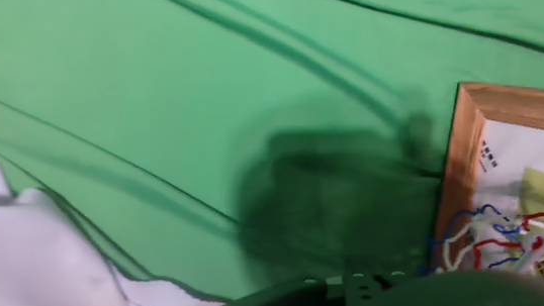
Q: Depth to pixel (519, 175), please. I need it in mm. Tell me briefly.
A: The camera sees pixel (519, 175) at a depth of 369 mm.
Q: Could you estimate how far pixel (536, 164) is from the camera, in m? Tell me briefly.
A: The camera is separated from pixel (536, 164) by 0.354 m.
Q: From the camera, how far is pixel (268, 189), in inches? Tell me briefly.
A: The range from the camera to pixel (268, 189) is 16.6 in.
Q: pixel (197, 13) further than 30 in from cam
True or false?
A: False.
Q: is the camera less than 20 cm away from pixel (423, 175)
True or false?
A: False.
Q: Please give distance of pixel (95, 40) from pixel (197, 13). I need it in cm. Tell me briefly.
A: A straight line from pixel (95, 40) to pixel (197, 13) would be 8.8 cm long.
